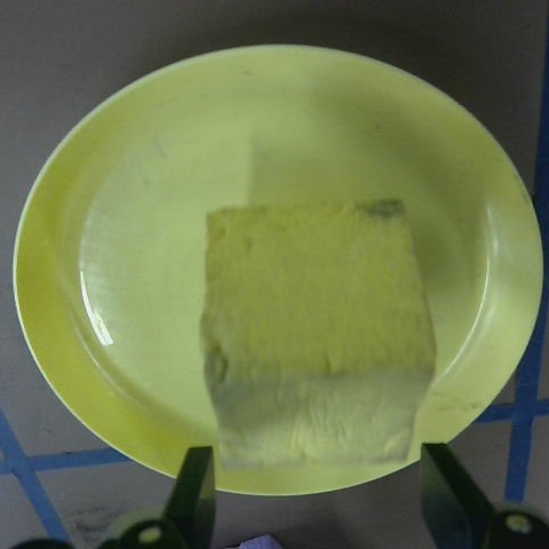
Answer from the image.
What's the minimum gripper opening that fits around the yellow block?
Around 6 cm across.
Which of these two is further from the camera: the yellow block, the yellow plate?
It would be the yellow plate.
